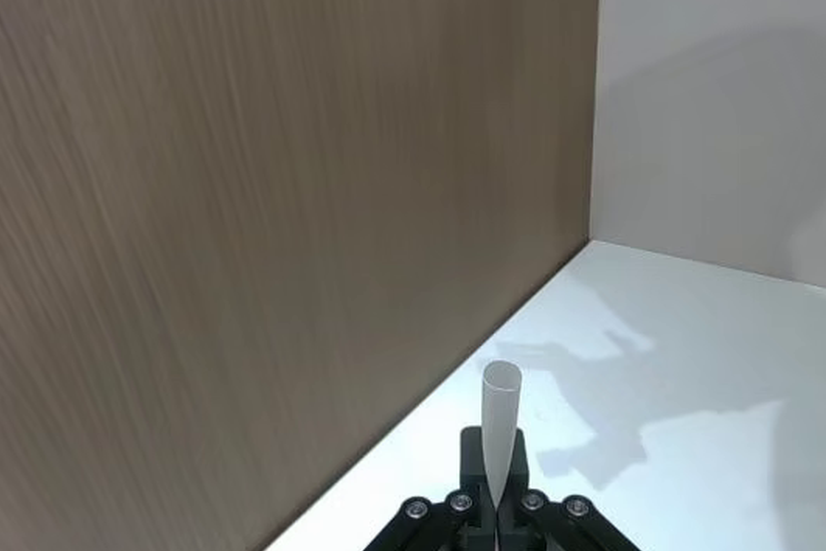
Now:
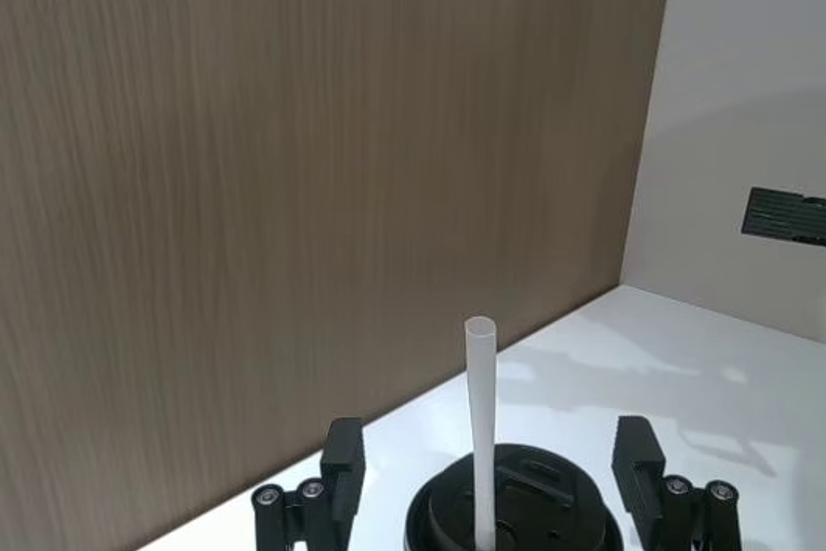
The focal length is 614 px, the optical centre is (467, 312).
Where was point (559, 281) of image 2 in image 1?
[528, 259]
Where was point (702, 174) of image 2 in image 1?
[660, 123]
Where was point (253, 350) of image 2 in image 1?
[230, 439]
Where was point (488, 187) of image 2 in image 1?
[439, 200]
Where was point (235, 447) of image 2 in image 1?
[232, 526]
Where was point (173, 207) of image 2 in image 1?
[115, 346]
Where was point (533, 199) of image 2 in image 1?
[488, 193]
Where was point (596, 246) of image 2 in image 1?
[561, 212]
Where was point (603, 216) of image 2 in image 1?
[563, 181]
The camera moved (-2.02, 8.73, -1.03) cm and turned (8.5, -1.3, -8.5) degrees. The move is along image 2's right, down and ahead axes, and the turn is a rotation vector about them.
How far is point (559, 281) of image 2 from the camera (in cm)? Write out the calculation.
Match in image 1: (528, 259)
Lens distortion: small
With the camera's turn undone = (528, 259) rotated by (-8.5, 1.3, 8.5) degrees = (542, 361)
Parallax in y = 361 - 281 = 80 px
Pixels from centre = 361 - 312 = 49 px
Depth = (focal length * move down - pixels from centre * move ahead) / parallax = (614 * 8.73 - 49 * (-1.03)) / 80 = (5360.22 - (-50.47)) / 80 = 5410.69 / 80 = 67.6 cm
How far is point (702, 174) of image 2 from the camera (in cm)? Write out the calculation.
Match in image 1: (660, 123)
Lens distortion: small
With the camera's turn undone = (660, 123) rotated by (-8.5, 1.3, 8.5) degrees = (688, 248)
Parallax in y = 248 - 174 = 74 px
Pixels from centre = 248 - 312 = -64 px
Depth = (focal length * move down - pixels from centre * move ahead) / parallax = (614 * 8.73 - (-64) * (-1.03)) / 74 = (5360.22 - 65.92) / 74 = 5294.3 / 74 = 71.5 cm
